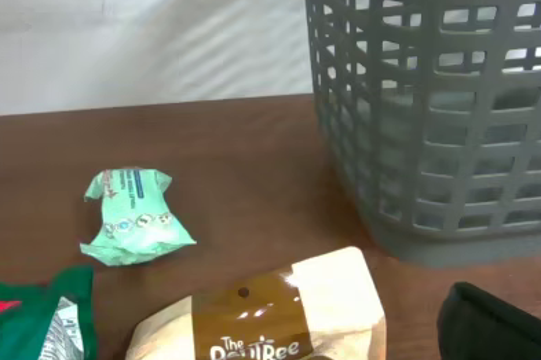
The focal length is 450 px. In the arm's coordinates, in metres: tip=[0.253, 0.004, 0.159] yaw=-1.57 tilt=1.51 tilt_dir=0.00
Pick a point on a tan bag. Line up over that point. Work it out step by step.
Tan bag: at (276, 337)
Going straight down, the gripper lands: below the picture
Error right in the picture ≈ 0.020 m
Error up in the picture ≈ 0.105 m
Picture right, in the arm's axes = (cos(yaw), sin(yaw)) = (cos(-1.57), sin(-1.57)) = (0.001, -1.000)
Picture up, in the arm's axes = (-sin(yaw), cos(yaw)) = (1.000, 0.001)
Move = error right * picture right + error up * picture up = 0.020 * (0.001, -1.000) + 0.105 * (1.000, 0.001) = (0.105, -0.020) m
Target = tip + move = (0.253, 0.004) + (0.105, -0.020) = (0.358, -0.016) m
Distance to move = sqrt(0.105^2 + (-0.020)^2) = 0.107 m
Lined up before moving (within 0.02 m)? 0.107 >= 0.02, so no
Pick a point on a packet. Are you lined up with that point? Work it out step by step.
Packet: at (142, 234)
Going straight down, the gripper lands: below the picture
Error right in the picture ≈ -0.071 m
Error up in the picture ≈ 0.196 m
Picture right, in the arm's axes = (cos(yaw), sin(yaw)) = (cos(-1.57), sin(-1.57)) = (0.001, -1.000)
Picture up, in the arm's axes = (-sin(yaw), cos(yaw)) = (1.000, 0.001)
Move = error right * picture right + error up * picture up = -0.071 * (0.001, -1.000) + 0.196 * (1.000, 0.001) = (0.196, 0.071) m
Target = tip + move = (0.253, 0.004) + (0.196, 0.071) = (0.449, 0.075) m
Distance to move = sqrt(0.196^2 + 0.071^2) = 0.208 m
Lined up (within 0.02 m)? 0.208 >= 0.02, so no
